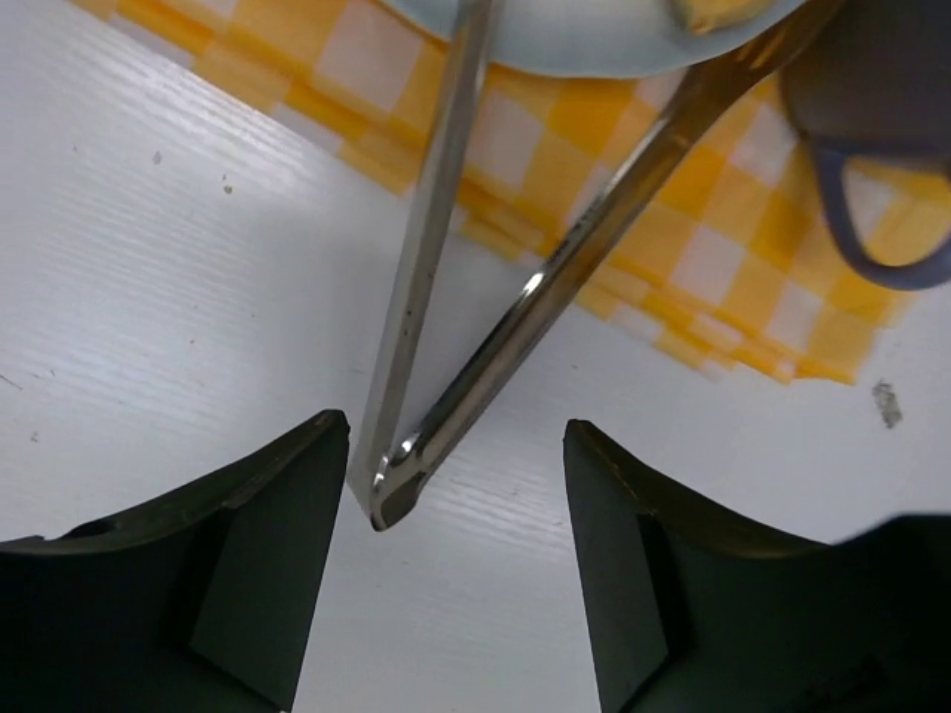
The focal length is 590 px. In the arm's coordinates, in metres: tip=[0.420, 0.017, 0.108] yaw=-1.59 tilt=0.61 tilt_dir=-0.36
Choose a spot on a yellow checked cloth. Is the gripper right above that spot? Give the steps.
Yellow checked cloth: at (728, 275)
Spot straight below the gripper: (411, 337)
Error right in the picture ≈ 0.127 m
Error up in the picture ≈ 0.022 m
Picture right, in the arm's axes = (cos(yaw), sin(yaw)) = (cos(-1.59), sin(-1.59)) = (-0.019, -1.000)
Picture up, in the arm's axes = (-sin(yaw), cos(yaw)) = (1.000, -0.019)
Move = error right × picture right + error up × picture up = 0.127 × (-0.019, -1.000) + 0.022 × (1.000, -0.019) = (0.020, -0.127) m
Goal = tip + move = (0.420, 0.017) + (0.020, -0.127) = (0.440, -0.110) m
Length of the move = √(0.020² + (-0.127)²) = 0.129 m
Lined up (within 0.02 m)? 0.129 ≥ 0.02, so no
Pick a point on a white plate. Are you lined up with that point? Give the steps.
White plate: at (562, 37)
Spot straight below the gripper: (411, 337)
Error right in the picture ≈ 0.040 m
Error up in the picture ≈ 0.099 m
Picture right, in the arm's axes = (cos(yaw), sin(yaw)) = (cos(-1.59), sin(-1.59)) = (-0.019, -1.000)
Picture up, in the arm's axes = (-sin(yaw), cos(yaw)) = (1.000, -0.019)
Move = error right × picture right + error up × picture up = 0.040 × (-0.019, -1.000) + 0.099 × (1.000, -0.019) = (0.098, -0.042) m
Goal = tip + move = (0.420, 0.017) + (0.098, -0.042) = (0.518, -0.025) m
Length of the move = √(0.098² + (-0.042)²) = 0.107 m
Lined up (within 0.02 m)? 0.107 ≥ 0.02, so no
